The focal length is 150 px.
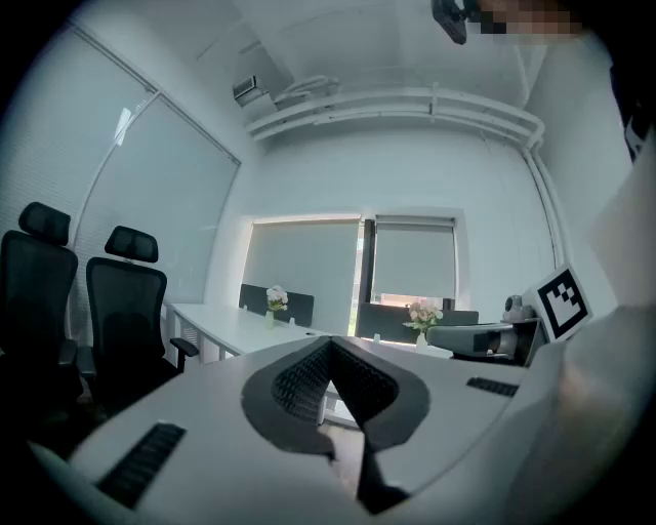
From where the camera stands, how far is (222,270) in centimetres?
142.0

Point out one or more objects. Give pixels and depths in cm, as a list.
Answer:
- pink flowers (422, 313): 70.2 cm
- white flowers (275, 298): 89.0 cm

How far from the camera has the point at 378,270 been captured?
123.1 cm

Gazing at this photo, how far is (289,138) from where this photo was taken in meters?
1.767

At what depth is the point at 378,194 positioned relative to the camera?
119.3cm

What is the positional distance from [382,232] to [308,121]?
1434 mm

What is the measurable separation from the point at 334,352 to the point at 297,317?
3.682ft

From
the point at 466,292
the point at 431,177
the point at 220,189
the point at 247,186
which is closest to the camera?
the point at 466,292

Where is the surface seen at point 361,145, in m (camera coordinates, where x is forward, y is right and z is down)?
(1.377, 0.339, -1.224)

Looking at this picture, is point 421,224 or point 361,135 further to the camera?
point 361,135

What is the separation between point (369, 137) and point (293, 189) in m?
0.995

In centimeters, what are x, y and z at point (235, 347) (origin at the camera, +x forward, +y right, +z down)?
(58.8, -42.4, 38.7)

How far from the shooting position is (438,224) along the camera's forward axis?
1.146 m

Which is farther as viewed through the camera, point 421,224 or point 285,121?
point 285,121

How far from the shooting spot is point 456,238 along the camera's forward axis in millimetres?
1085

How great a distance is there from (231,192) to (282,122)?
1.024 metres

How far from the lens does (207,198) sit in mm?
1206

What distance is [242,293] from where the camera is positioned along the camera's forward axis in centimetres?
135.7
